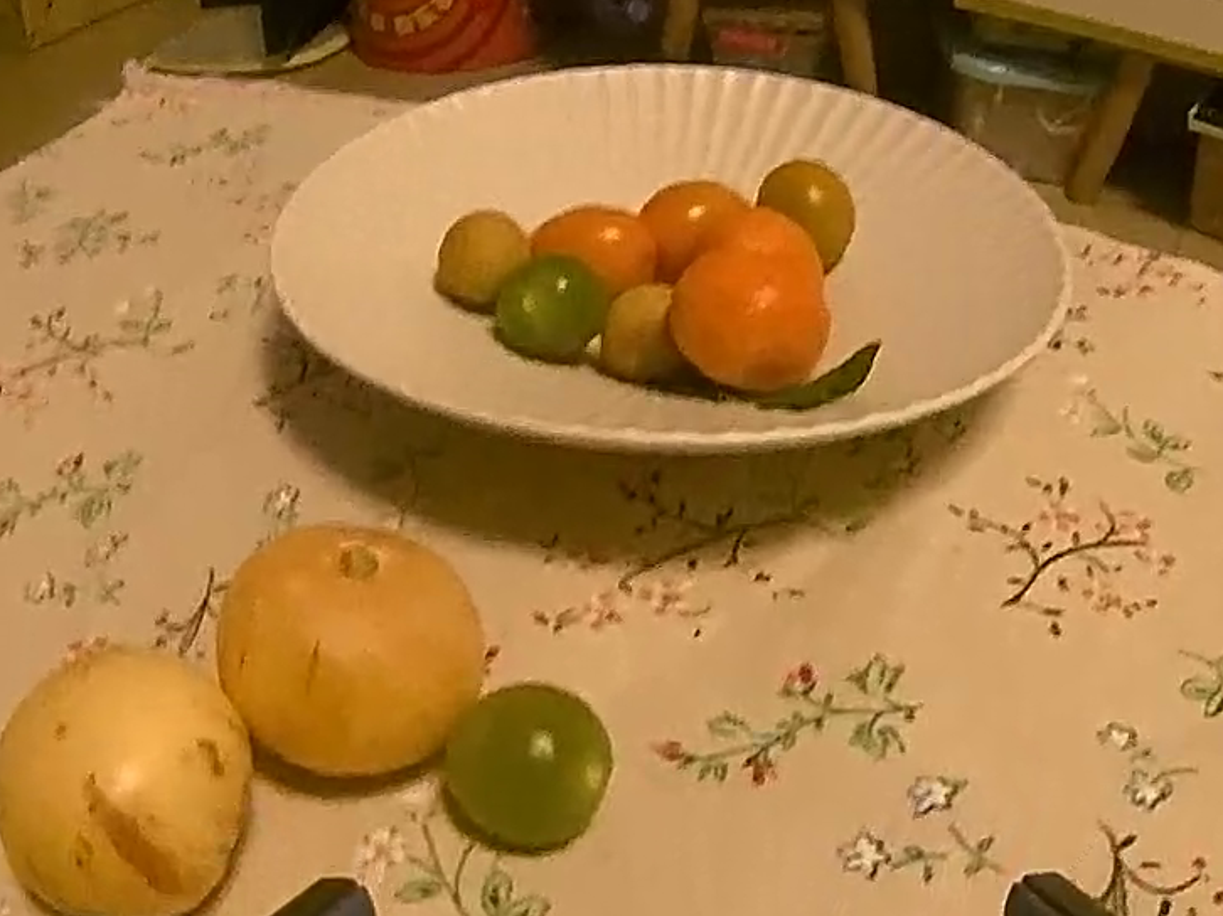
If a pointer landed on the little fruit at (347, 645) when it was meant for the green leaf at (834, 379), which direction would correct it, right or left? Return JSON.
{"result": "right"}
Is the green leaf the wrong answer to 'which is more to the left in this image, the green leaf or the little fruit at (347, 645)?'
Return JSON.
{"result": "yes"}
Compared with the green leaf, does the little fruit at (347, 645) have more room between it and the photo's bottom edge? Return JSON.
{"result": "no"}
